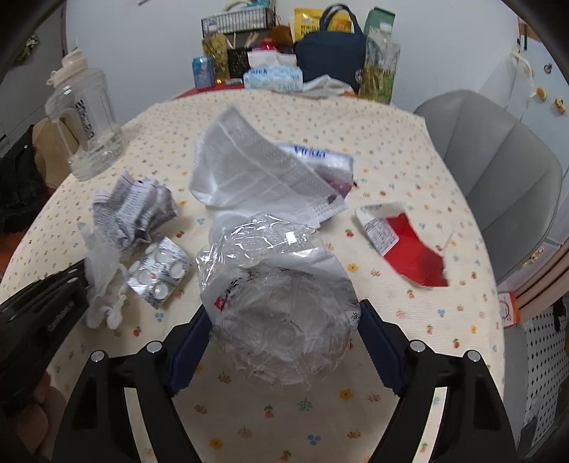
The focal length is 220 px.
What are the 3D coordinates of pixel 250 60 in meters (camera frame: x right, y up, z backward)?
(-0.080, 0.434, -0.378)

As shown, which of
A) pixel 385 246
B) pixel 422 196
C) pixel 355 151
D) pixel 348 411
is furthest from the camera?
pixel 355 151

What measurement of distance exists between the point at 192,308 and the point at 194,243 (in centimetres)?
5.4

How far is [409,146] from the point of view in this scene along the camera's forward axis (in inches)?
11.21

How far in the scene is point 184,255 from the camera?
0.449ft

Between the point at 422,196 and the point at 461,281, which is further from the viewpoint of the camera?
the point at 422,196

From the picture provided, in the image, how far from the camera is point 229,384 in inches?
4.12

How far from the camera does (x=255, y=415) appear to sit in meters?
0.094

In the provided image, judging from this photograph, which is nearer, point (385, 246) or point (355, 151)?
point (385, 246)

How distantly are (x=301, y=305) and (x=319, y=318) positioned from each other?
12mm

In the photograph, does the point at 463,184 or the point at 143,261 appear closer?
the point at 143,261

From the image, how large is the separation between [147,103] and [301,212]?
1.256 metres

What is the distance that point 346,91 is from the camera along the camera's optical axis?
1.524 feet

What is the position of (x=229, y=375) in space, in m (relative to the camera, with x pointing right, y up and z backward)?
(-0.032, -0.076, -0.108)

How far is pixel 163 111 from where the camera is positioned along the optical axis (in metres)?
0.399

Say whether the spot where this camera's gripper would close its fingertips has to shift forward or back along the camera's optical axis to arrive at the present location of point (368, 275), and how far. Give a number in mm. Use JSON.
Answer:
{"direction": "forward", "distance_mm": 19}

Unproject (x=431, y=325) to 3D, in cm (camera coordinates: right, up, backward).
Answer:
(10.6, -5.8, -12.3)

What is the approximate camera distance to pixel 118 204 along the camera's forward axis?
0.432 ft

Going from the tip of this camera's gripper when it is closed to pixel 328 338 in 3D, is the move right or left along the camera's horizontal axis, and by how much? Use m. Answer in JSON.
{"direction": "right", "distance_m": 0.022}

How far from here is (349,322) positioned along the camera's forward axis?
0.109m

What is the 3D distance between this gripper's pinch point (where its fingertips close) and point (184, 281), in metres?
0.075

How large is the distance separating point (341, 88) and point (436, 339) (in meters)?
0.598

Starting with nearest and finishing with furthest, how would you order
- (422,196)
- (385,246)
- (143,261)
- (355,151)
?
(143,261), (385,246), (422,196), (355,151)

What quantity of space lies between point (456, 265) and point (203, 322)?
20.3cm

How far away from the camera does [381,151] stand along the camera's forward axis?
26.0 centimetres

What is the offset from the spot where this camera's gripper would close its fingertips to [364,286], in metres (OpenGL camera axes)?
(0.055, 0.007, -0.015)

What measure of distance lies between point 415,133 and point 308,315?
416 mm
